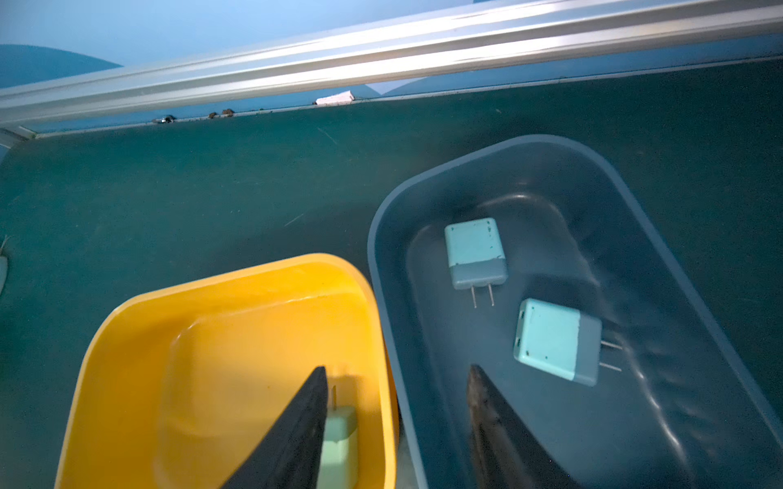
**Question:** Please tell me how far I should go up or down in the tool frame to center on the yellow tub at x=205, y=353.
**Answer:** 0.125 meters down

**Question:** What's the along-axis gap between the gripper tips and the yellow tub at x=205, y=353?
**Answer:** 0.122 meters

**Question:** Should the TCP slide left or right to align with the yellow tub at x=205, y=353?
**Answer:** Left

